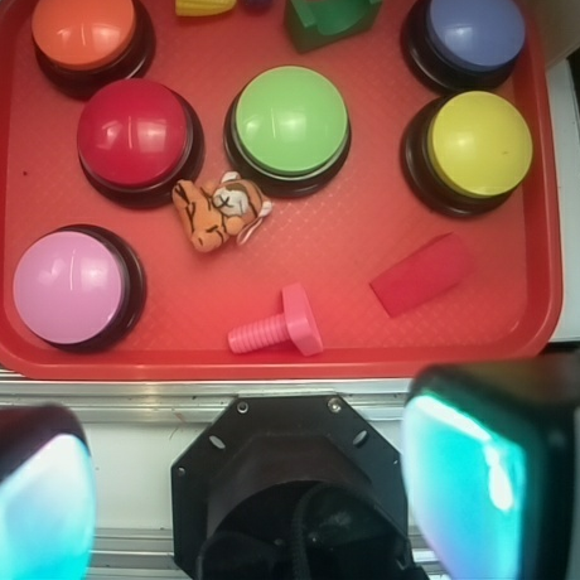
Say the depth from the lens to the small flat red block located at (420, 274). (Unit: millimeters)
279 mm

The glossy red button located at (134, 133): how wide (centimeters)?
7.3 cm

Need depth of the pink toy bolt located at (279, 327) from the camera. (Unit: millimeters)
261 mm

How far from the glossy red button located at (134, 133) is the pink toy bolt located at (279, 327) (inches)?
5.9 in

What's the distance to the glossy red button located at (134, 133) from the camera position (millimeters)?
254 mm

